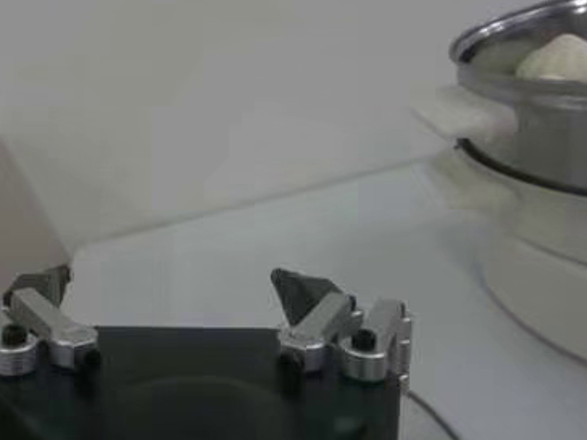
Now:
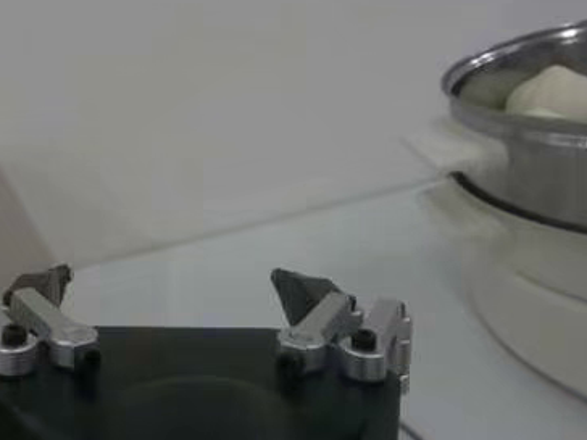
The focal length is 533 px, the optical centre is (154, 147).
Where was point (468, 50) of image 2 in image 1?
[476, 21]
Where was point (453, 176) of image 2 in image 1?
[461, 145]
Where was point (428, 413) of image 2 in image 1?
[433, 381]
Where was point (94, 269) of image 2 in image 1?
[98, 247]
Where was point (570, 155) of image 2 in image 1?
[580, 118]
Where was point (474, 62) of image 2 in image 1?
[484, 30]
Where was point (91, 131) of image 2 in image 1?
[94, 108]
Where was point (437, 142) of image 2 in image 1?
[445, 110]
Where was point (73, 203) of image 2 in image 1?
[77, 181]
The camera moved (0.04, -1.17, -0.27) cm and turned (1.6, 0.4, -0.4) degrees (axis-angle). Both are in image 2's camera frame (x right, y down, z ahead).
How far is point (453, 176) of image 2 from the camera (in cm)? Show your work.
In image 1: (461, 145)
Lens distortion: small
Corrected for the turn = (461, 145) rotated by (-1.6, -0.4, 0.4) degrees = (456, 162)
Parallax in y = 162 - 176 = -14 px
Pixels from centre = 162 - 147 = 15 px
Depth = (focal length * move down - pixels from centre * move ahead) / parallax = (533 * (-1.17) - 15 * (-0.27)) / (-14) = (-623.61 - (-4.05)) / (-14) = -619.56 / (-14) = 44.3 cm
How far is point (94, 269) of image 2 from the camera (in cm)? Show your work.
In image 1: (98, 247)
Lens distortion: small
Corrected for the turn = (98, 247) rotated by (-1.6, -0.4, 0.4) degrees = (93, 262)
Parallax in y = 262 - 269 = -7 px, too small to triangulate
Depth by eye ~ 75.8 cm
